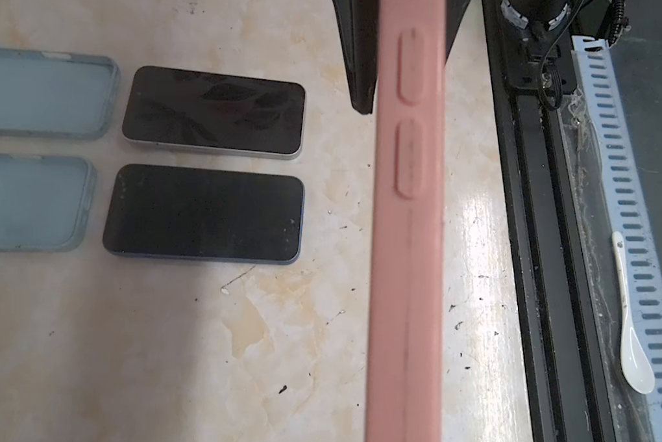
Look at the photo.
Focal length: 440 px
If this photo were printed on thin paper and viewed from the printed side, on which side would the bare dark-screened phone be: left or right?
left
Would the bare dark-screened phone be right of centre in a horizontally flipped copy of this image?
yes
